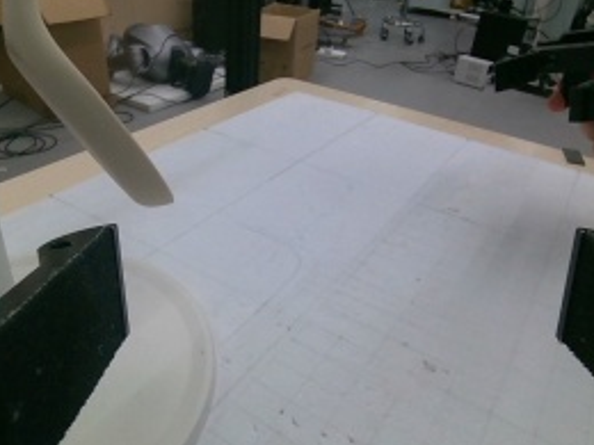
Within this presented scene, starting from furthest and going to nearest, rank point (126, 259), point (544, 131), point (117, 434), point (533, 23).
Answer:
1. point (533, 23)
2. point (544, 131)
3. point (126, 259)
4. point (117, 434)

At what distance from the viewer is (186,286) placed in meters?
0.346

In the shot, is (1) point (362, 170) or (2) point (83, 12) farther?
(2) point (83, 12)

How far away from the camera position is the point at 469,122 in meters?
2.456

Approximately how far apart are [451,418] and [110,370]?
188 millimetres

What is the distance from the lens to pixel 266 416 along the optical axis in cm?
26.4

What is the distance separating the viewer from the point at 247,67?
4.904 ft

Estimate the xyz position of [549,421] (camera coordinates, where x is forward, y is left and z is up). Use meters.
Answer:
(0.275, -0.141, -0.111)

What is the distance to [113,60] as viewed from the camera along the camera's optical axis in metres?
2.432

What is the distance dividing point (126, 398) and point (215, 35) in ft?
10.179

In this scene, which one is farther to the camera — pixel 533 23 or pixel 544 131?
pixel 533 23

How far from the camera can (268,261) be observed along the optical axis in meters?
0.378

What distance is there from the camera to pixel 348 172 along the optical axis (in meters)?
0.514

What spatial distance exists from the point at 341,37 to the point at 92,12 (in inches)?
83.53

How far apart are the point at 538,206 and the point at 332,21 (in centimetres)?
343.4

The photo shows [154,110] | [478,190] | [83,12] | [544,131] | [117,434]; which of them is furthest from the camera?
[544,131]

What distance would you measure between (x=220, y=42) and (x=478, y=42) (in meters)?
1.561

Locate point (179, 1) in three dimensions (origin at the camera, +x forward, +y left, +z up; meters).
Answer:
(3.068, 0.731, 1.378)

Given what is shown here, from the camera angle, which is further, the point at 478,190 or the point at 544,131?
the point at 544,131

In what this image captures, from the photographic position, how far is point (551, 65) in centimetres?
38.3

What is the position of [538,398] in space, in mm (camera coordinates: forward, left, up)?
(288, -140, -102)

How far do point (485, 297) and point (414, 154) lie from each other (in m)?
0.246

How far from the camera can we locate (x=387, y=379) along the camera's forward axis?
0.954 feet
